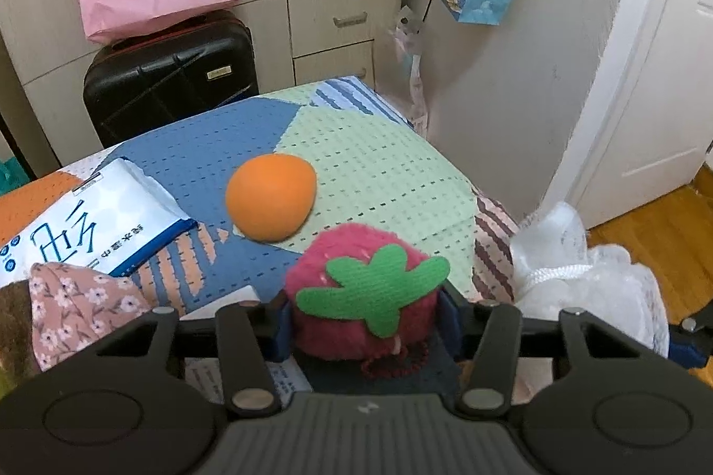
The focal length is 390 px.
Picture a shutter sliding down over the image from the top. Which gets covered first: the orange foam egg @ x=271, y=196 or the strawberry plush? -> the orange foam egg
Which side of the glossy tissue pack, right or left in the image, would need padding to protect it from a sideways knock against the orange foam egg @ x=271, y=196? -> right
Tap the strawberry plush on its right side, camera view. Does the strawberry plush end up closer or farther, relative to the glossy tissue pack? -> closer
